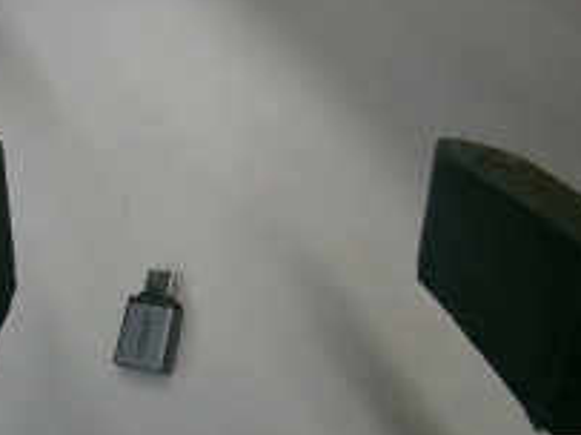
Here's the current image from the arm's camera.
1. Measure how far the adapter at column 147, row 330 and the spot at column 508, row 430 are from each other. In inches, please. Digits only.
3.3
2. What depth does the camera see the adapter at column 147, row 330 at? In inches, please. Digits only.
6.1
3. please estimate depth for the spot at column 422, row 196
In inches, please. Digits only.
6.7
4. What's the camera depth reading for the spot at column 508, row 430? In inches, please. Digits only.
5.7
5. distance camera the spot at column 61, row 141
In inches, please. Digits only.
7.5
6. How far is the spot at column 407, row 230 from where the picture was taken? In inches, please. Digits only.
6.5
7. Order the spot at column 184, row 4 and the spot at column 118, row 410 by distance to the camera: which is closest?
spot at column 118, row 410
8. Tell me the distance from the viewpoint to the spot at column 379, row 370. In inches, please. Digits only.
6.0
